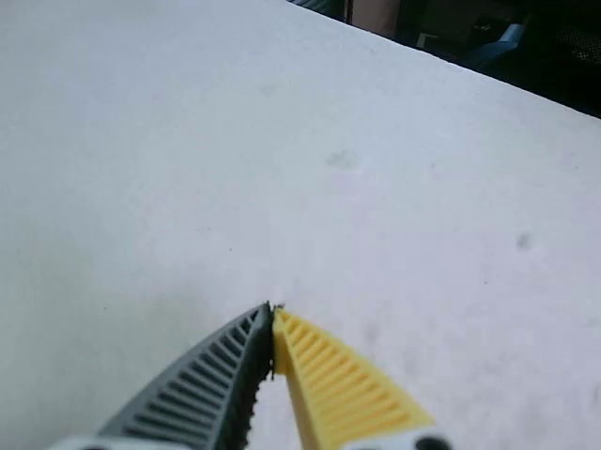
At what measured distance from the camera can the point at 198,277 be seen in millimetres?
235

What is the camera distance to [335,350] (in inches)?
4.38

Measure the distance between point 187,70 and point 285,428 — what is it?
0.306 m

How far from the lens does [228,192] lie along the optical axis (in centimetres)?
28.0

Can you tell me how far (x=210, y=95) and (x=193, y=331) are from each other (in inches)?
8.41

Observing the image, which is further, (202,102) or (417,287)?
(202,102)

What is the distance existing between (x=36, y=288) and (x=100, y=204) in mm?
63

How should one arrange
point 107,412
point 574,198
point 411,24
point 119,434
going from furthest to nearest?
point 411,24 → point 574,198 → point 107,412 → point 119,434

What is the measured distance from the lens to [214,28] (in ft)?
1.399

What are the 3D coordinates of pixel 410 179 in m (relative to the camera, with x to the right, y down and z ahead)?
(0.078, -0.034, 0.303)

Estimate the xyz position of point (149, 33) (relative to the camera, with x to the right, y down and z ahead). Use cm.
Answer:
(-14.6, -18.6, 40.8)

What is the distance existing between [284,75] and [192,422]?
34.4cm

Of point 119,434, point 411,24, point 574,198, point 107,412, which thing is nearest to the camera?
point 119,434

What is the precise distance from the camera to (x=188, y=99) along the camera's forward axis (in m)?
0.344

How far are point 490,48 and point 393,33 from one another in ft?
3.317

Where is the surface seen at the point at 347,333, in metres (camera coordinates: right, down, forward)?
(0.024, 0.055, 0.220)

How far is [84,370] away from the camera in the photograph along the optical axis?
0.652ft

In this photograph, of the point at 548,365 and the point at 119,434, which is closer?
the point at 119,434

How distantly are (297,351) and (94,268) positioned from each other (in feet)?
0.547

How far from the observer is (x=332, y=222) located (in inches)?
10.63

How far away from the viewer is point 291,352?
111 mm

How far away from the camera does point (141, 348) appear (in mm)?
207

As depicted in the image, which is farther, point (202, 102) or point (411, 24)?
point (411, 24)
